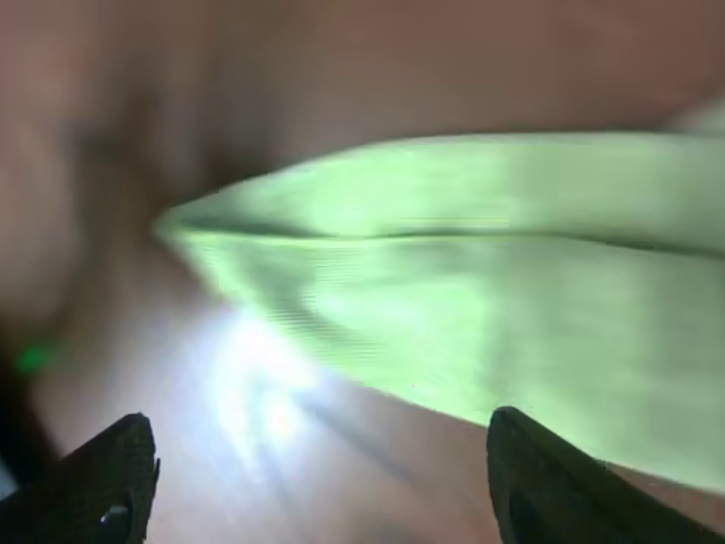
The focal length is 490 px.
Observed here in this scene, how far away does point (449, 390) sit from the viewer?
23.4 cm

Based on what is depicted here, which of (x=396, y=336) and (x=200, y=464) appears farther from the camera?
(x=200, y=464)

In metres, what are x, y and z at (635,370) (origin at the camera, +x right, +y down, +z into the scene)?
(0.112, 0.041, 0.214)

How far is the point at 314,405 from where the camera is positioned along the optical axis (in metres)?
0.254

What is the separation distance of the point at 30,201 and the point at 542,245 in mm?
311

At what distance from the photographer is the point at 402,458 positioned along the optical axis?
0.799ft

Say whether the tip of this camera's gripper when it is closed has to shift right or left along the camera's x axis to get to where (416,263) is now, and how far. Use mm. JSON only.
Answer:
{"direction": "right", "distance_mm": 35}

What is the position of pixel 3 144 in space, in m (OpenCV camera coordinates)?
(-0.244, -0.087, 0.307)

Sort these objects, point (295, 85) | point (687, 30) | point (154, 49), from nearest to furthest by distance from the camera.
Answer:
point (687, 30)
point (295, 85)
point (154, 49)

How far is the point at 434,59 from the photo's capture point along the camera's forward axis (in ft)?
0.750

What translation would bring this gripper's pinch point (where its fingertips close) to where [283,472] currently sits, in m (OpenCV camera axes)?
(-0.033, 0.074, 0.167)

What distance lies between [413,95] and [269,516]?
23.2 centimetres

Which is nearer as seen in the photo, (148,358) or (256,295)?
(256,295)

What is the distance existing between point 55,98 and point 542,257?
302mm

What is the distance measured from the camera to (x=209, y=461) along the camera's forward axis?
0.275 meters

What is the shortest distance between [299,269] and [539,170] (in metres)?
0.120

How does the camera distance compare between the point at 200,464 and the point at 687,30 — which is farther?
the point at 200,464

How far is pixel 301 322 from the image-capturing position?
24.9cm

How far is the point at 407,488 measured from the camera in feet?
0.800

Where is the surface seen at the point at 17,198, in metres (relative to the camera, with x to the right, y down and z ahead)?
(-0.233, -0.050, 0.306)

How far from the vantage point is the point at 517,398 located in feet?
0.744

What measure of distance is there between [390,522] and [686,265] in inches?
6.92

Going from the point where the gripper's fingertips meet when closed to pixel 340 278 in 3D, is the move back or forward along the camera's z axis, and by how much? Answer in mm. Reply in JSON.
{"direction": "forward", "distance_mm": 150}

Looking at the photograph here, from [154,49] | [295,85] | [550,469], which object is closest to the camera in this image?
[550,469]

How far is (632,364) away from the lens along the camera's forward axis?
0.215 metres

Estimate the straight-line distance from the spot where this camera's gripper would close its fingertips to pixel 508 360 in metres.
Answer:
0.153

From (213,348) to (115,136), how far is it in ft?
0.463
